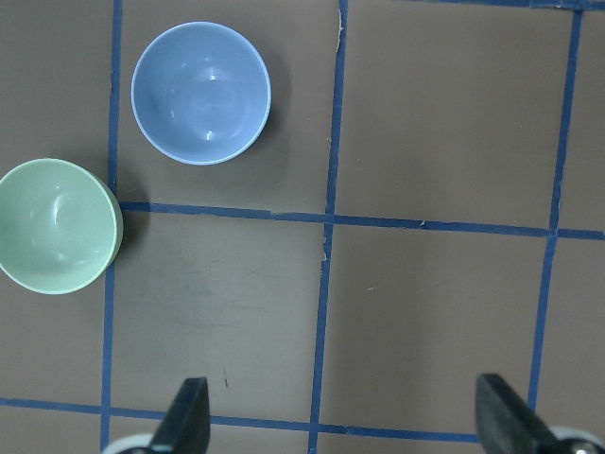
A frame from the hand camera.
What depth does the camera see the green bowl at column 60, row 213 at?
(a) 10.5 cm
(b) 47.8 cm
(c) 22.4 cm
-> (b)
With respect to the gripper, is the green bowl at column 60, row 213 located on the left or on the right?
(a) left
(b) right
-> (a)
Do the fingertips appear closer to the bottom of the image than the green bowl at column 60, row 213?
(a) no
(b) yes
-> (b)
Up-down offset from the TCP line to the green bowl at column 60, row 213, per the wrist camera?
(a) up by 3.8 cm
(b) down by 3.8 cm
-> (a)
